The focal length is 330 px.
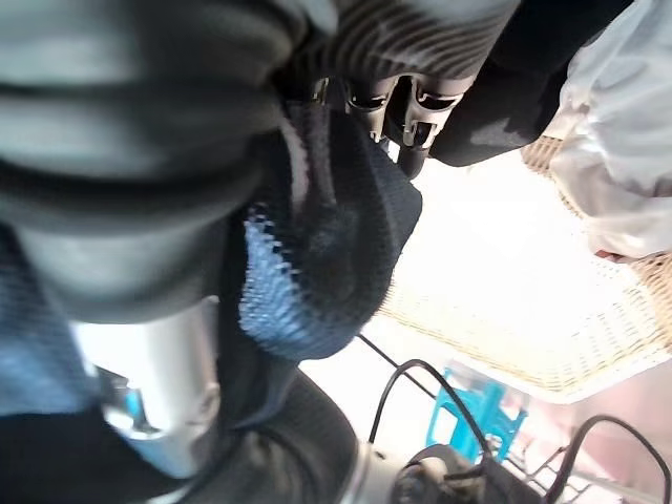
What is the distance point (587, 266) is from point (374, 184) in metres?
0.393

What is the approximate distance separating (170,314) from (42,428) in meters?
0.062

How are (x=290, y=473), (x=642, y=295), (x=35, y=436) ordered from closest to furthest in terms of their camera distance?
(x=35, y=436) < (x=290, y=473) < (x=642, y=295)

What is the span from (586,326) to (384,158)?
451 millimetres

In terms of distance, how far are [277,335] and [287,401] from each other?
6.2 centimetres

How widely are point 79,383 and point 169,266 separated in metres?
0.043

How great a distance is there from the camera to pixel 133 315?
0.064 m

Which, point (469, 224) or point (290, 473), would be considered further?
point (469, 224)

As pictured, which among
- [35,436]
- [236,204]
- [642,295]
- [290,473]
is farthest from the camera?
[642,295]

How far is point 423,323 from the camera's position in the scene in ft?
1.562

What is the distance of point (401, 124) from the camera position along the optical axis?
15.0cm

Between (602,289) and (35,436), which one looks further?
(602,289)

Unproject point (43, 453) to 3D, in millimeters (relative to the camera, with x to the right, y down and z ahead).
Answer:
(-78, 52, 92)

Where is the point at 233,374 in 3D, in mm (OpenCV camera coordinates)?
(-26, 31, 98)

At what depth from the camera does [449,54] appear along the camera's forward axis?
8.1 centimetres

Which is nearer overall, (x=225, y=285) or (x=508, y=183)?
(x=225, y=285)

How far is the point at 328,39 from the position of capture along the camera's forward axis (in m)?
0.070

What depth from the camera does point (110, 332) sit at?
6.6 centimetres

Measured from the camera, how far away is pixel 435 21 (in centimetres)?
7.1

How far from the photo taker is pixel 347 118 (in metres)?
0.088

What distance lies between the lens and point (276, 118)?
6.2 centimetres

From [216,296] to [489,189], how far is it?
1.184 ft

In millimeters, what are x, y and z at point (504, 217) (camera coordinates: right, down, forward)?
(204, -56, 370)
